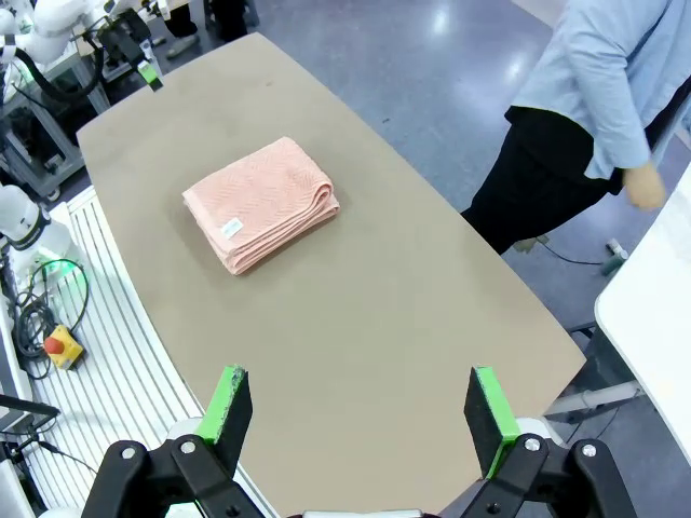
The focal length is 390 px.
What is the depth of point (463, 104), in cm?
204.8
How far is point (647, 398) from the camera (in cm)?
136.7
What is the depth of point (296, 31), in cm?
231.0
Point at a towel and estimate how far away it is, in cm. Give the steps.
Location: (261, 201)
Edge pixels: (206, 236), (318, 166)
Size in pixels = sqrt((318 - 206)^2 + (236 - 166)^2) = 132 px
Actual size ≈ 24.0 cm
Depth = focal length * actual size / size in pixels = 390 * 24.0 / 132 = 70.9 cm
